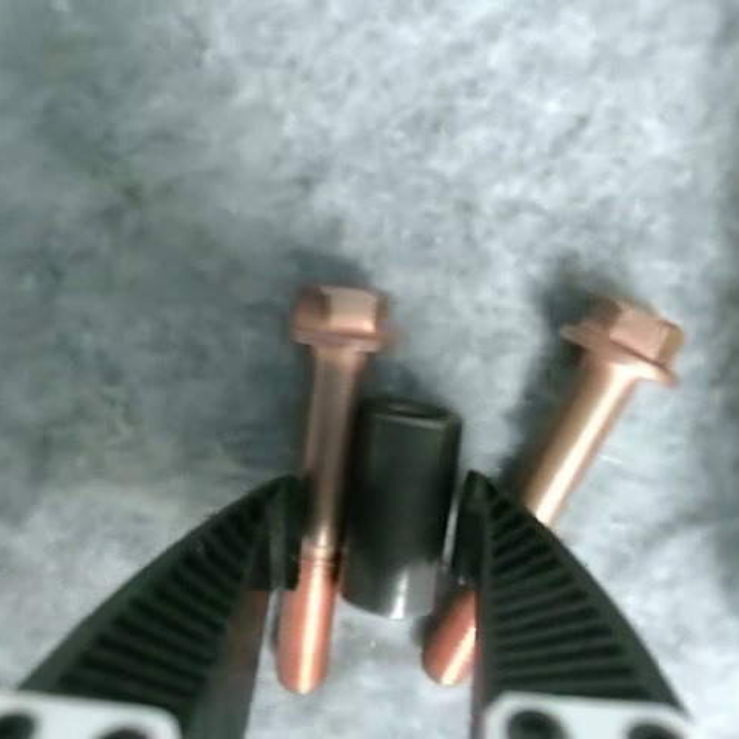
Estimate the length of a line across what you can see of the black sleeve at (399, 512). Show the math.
Physical size ≈ 3.5 cm
Opposite edges: (390, 617), (410, 401)
Size in pixels = √((410 - 390)² + (617 - 401)²) = 217 px
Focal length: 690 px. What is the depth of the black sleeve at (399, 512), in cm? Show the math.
Depth = focal length × physical size / size in pixels = 690 × 3.5 / 217 = 11.1 cm
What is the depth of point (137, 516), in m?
0.12
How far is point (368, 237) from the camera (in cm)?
11.8
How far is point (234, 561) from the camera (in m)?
0.10
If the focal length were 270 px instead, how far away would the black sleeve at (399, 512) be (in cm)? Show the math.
Depth = focal length × physical size / size in pixels = 270 × 3.5 / 217 = 4.4 cm
